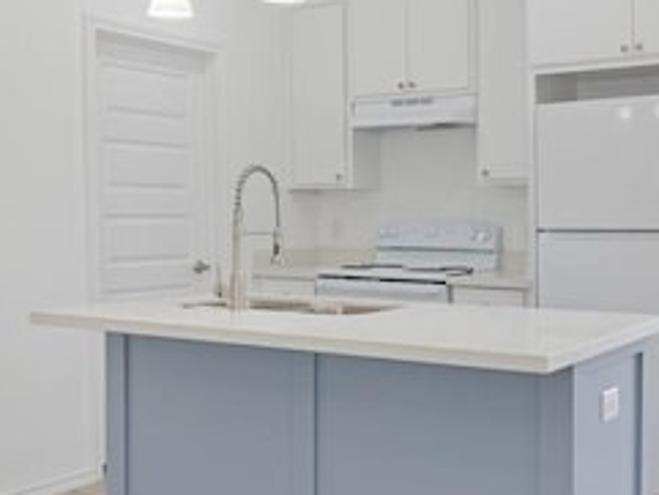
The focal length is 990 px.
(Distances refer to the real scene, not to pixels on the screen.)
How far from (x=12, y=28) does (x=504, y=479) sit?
2.82m

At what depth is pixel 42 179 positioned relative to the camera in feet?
14.0

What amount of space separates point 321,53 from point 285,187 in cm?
78

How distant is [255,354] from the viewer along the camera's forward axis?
2.94 m

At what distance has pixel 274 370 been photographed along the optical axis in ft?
9.50

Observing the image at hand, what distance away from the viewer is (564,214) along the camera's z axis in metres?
4.23

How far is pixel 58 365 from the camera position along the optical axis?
439cm

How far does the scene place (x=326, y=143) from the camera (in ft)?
18.1

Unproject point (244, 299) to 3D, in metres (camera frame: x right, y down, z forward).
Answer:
(-0.27, 0.16, 3.18)

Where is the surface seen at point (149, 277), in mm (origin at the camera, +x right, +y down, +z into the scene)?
(-876, 141, 4902)

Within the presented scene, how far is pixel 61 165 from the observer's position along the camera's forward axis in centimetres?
435

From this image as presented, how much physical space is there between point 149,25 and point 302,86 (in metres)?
1.11

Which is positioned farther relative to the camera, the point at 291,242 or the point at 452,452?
the point at 291,242

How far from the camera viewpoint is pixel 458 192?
541 centimetres

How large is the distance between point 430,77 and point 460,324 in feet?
8.60

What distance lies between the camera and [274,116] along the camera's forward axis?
5548 millimetres

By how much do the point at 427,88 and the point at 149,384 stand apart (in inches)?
98.4

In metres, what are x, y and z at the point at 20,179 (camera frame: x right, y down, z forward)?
(-1.28, -0.29, 4.18)

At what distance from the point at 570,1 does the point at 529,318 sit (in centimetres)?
209

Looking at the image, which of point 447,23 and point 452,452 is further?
point 447,23

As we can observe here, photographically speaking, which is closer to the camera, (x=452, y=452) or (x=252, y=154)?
(x=452, y=452)
